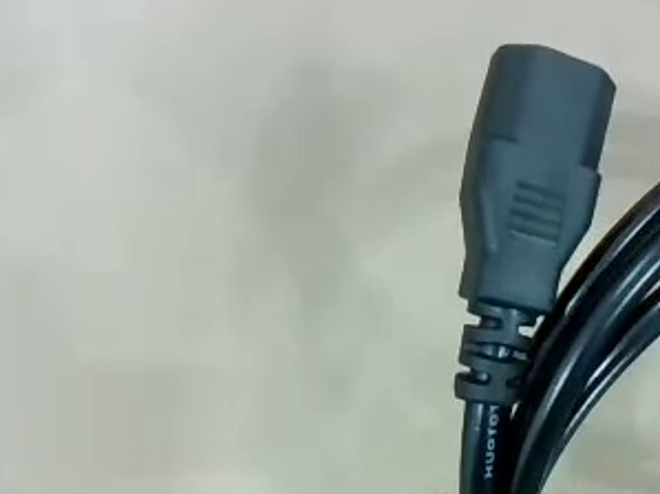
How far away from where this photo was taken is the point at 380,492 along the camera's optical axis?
227 millimetres

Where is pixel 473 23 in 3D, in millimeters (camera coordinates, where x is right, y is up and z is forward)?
(34, 56, 190)

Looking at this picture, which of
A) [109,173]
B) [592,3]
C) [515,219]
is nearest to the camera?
[515,219]

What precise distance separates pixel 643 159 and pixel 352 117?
0.246 feet

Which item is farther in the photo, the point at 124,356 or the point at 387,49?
the point at 124,356

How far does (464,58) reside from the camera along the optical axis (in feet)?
0.634

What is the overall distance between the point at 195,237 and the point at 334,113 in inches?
1.99

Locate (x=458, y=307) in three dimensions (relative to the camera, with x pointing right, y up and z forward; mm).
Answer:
(34, -16, 209)

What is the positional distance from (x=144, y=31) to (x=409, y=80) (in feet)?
0.235

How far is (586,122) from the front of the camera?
118mm

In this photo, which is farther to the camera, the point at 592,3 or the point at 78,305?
the point at 78,305

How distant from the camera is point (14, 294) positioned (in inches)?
9.06

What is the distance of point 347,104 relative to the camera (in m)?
0.201

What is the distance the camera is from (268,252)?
0.214 metres

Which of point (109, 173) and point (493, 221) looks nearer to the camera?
point (493, 221)

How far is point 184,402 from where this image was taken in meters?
0.229

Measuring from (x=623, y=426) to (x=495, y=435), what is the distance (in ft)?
0.345

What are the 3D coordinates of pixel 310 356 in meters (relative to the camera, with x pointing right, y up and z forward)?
(-0.006, -0.030, 0.219)

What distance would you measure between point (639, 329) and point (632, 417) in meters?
0.099

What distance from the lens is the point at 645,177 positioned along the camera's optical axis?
19.2 cm

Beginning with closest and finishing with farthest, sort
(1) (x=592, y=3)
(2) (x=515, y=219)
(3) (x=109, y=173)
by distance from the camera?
(2) (x=515, y=219) < (1) (x=592, y=3) < (3) (x=109, y=173)

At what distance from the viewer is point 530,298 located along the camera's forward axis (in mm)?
117

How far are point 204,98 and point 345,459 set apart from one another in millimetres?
110
